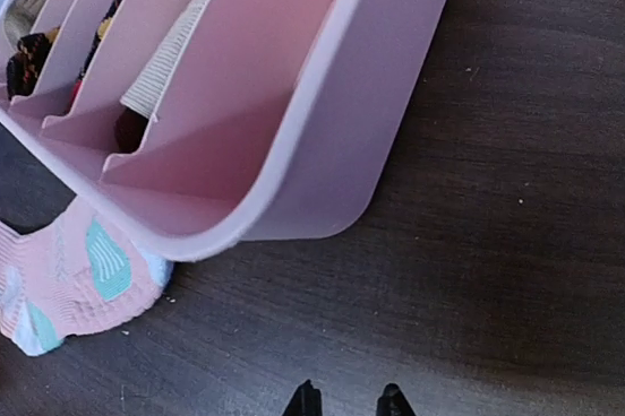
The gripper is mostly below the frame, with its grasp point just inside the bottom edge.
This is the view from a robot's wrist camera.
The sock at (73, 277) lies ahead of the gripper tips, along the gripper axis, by 10.0 centimetres.
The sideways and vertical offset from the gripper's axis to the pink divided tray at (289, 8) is 2.3 centimetres left and 9.9 centimetres up.
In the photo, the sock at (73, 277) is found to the left of the gripper.
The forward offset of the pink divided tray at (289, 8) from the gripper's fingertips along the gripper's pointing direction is 9.3 centimetres.
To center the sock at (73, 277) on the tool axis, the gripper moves 17.5 centimetres left and 4.2 centimetres down.
